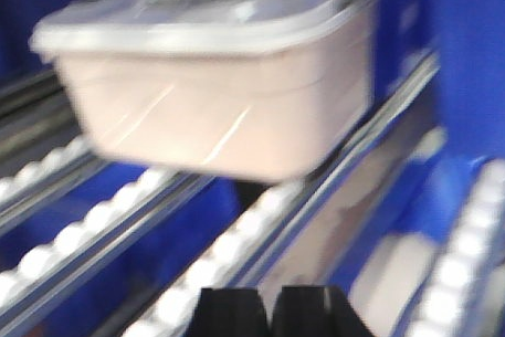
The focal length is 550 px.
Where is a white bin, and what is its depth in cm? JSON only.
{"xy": [218, 74], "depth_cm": 45.7}
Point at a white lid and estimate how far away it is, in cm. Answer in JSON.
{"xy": [111, 21], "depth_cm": 50.0}
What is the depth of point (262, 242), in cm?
43.9
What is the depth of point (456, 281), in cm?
38.1
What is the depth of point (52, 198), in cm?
60.8
